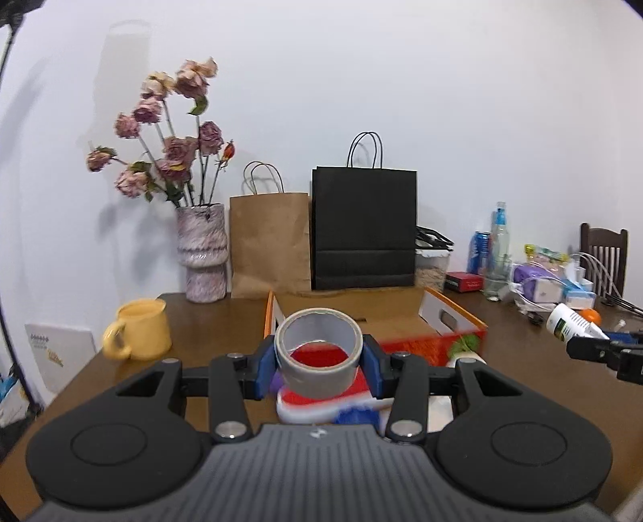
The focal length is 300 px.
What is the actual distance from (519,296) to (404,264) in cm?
32.6

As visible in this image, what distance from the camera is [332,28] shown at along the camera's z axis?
675 mm

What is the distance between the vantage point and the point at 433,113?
761 mm

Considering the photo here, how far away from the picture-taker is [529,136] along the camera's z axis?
798mm

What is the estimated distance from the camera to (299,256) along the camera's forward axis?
2.434 feet

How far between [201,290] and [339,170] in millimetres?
447

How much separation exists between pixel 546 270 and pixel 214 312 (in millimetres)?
871

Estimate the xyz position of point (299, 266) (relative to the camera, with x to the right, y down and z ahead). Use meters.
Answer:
(-0.051, -0.003, 0.743)

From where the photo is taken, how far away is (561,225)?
2.914 feet

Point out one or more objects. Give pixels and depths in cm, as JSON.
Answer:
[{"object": "tape roll", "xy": [318, 353], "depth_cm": 36.1}, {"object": "red box", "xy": [454, 321], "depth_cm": 49.6}, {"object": "table", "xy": [209, 321], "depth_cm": 60.6}]

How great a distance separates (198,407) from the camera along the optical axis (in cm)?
33.5

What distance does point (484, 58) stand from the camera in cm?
72.3

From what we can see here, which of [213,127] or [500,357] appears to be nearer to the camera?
[500,357]

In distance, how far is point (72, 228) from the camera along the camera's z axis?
2.387 feet

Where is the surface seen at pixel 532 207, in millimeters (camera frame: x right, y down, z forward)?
(756, -214, 858)

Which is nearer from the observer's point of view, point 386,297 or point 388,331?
point 388,331

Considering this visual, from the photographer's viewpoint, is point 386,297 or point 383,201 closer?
point 386,297

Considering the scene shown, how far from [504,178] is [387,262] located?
53.5cm
